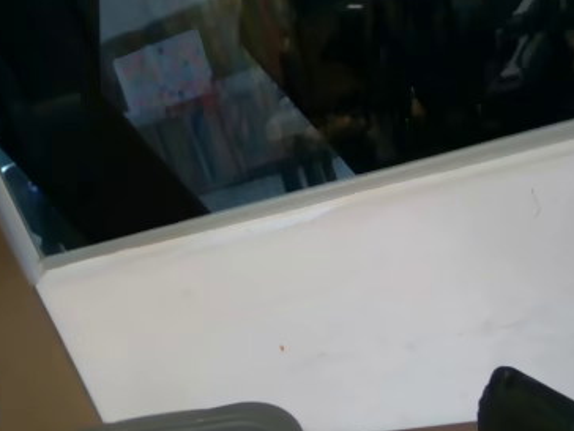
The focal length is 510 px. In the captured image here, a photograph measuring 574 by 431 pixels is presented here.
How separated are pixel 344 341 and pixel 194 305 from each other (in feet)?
0.716

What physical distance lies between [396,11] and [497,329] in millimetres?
420

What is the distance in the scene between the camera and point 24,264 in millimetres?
731

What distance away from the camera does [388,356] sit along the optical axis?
729 millimetres

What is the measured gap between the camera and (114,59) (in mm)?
660

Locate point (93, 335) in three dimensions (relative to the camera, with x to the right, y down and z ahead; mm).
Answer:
(-304, 188, 776)

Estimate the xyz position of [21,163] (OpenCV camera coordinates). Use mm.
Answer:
(-398, -78, 727)

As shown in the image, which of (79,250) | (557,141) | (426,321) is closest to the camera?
(557,141)

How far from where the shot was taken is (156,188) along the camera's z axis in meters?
0.717

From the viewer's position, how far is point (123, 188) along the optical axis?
0.722m

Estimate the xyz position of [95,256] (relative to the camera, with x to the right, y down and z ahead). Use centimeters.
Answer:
(-28.4, 6.1, 73.2)

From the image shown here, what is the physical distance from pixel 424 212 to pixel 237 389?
1.266 feet

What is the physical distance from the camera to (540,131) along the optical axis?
63.7 centimetres

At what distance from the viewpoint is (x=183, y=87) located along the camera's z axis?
2.180 ft

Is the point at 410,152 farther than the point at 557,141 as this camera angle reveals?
Yes

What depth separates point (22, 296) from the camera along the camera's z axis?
0.713 metres

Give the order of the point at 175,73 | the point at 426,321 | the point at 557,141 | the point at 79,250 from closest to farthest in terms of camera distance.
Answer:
1. the point at 557,141
2. the point at 175,73
3. the point at 426,321
4. the point at 79,250

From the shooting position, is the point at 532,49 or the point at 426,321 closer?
the point at 532,49

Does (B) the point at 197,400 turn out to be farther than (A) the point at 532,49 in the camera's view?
Yes

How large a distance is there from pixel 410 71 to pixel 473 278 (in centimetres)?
27.0

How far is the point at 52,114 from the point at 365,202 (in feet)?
1.474

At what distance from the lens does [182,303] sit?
0.737 metres

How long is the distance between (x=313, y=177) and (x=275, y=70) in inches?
5.81
